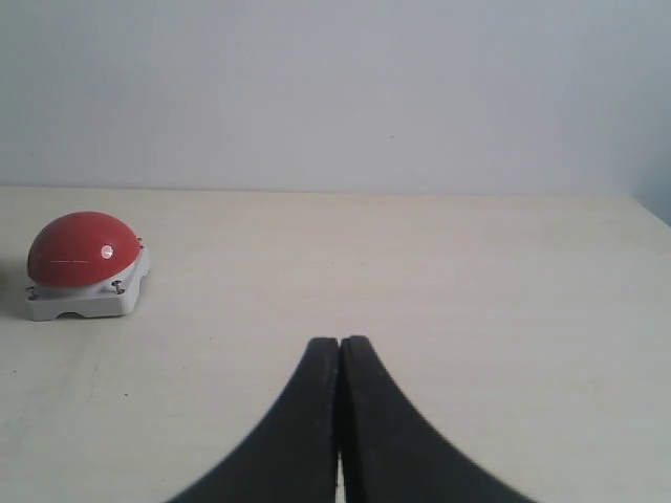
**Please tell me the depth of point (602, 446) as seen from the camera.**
I'd say 357mm.

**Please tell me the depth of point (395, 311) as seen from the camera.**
I'd say 480mm.

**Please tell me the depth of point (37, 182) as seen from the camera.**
I'd say 685mm.

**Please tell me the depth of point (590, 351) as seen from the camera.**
I'd say 444mm.

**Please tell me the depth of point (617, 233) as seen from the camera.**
I'd say 643mm.

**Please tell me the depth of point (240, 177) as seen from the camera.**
I'd say 695mm.

